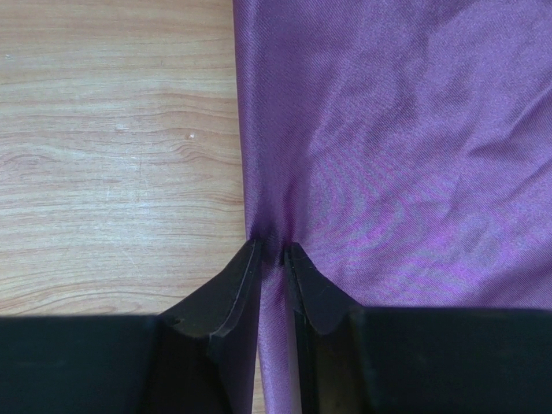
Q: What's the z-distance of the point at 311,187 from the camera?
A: 14.7 centimetres.
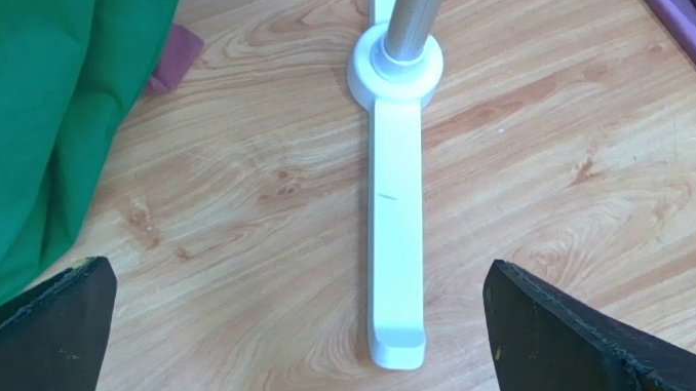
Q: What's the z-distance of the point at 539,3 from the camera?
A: 47.6 centimetres.
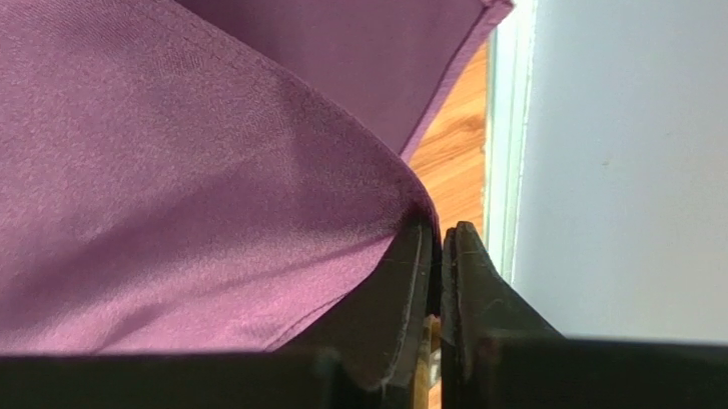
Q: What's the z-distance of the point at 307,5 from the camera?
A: 17.8 centimetres.
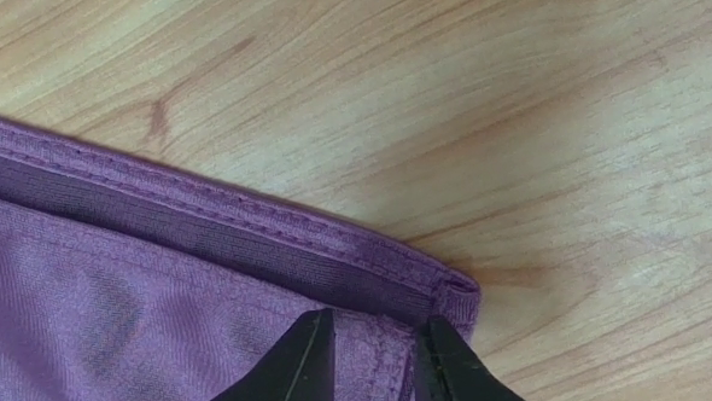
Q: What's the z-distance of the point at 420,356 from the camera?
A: 12.7 centimetres.
